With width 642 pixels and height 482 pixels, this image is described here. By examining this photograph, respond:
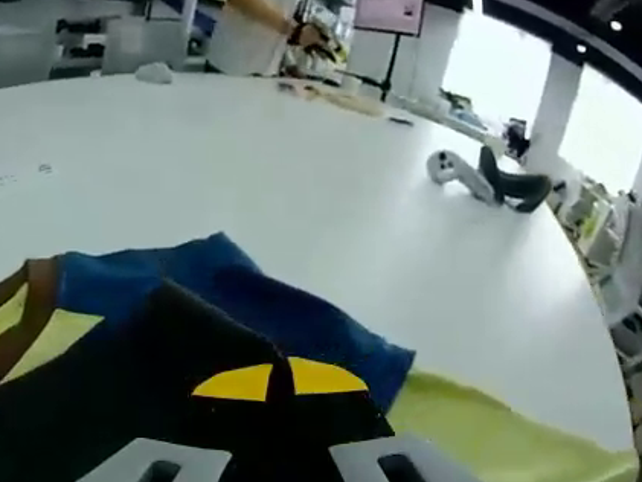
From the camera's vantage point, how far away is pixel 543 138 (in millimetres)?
4350

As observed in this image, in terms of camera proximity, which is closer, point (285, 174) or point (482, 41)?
point (285, 174)

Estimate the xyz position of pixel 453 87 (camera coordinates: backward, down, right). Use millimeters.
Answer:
(-4666, -2462, 2310)

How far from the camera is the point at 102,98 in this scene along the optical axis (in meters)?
0.45

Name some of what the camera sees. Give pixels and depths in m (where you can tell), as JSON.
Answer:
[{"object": "white table", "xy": [231, 157], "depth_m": 0.346}, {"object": "garment", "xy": [231, 310]}]

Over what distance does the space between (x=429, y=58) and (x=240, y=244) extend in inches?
223.24

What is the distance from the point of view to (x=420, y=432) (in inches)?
5.15

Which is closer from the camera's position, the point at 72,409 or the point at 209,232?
the point at 72,409

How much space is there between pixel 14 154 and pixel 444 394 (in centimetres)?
42.4

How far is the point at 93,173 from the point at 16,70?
59.72 inches

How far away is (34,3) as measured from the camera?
1.05 meters

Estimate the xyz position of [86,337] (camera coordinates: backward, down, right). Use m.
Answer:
(-0.112, 0.046, -0.102)

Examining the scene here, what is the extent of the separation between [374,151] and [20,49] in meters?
1.67

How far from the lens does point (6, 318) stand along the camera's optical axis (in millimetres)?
97

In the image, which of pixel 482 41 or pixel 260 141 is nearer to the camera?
pixel 260 141

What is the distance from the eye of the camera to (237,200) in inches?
10.61

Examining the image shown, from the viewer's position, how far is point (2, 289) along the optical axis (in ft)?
0.35

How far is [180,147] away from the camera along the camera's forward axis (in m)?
0.34
